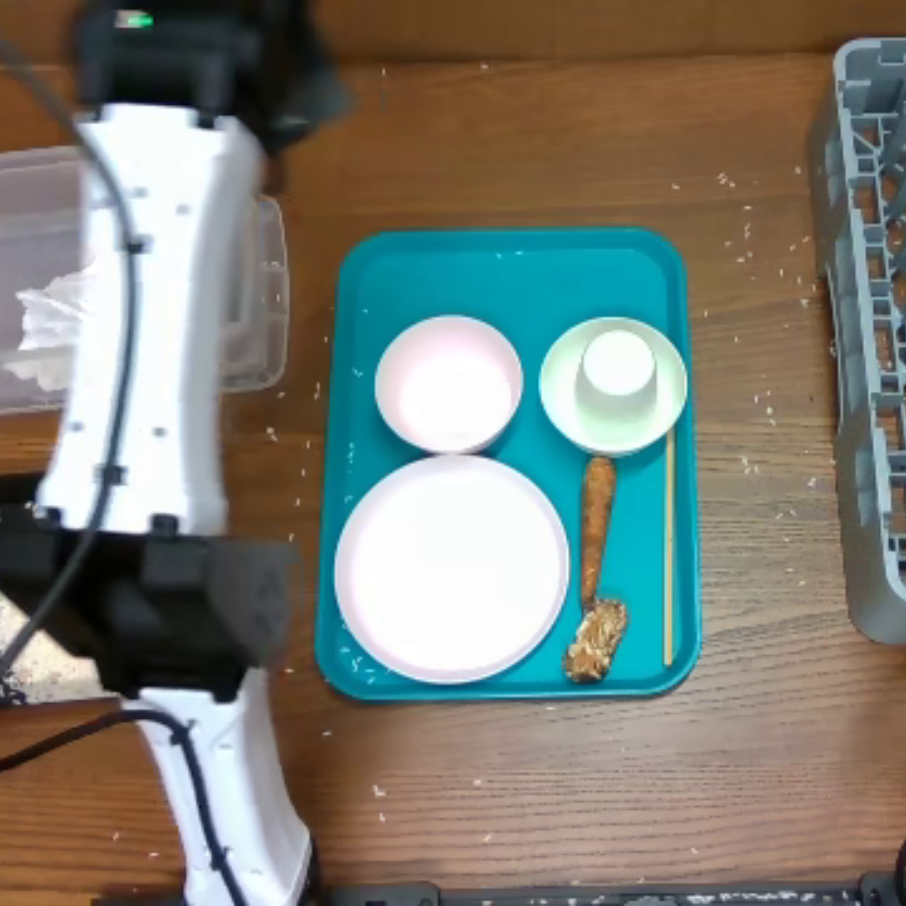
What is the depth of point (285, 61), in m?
0.527
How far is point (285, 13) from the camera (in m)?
0.657
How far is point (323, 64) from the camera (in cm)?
66.6
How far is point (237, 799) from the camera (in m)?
0.601
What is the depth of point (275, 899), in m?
0.652
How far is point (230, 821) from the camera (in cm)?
61.1
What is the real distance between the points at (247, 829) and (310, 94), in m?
0.414
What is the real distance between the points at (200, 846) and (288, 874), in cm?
6.0
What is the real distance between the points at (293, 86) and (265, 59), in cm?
4.1
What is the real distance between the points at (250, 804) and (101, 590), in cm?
15.6
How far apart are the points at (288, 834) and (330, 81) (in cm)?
43.8
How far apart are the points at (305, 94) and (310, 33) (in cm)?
3.4
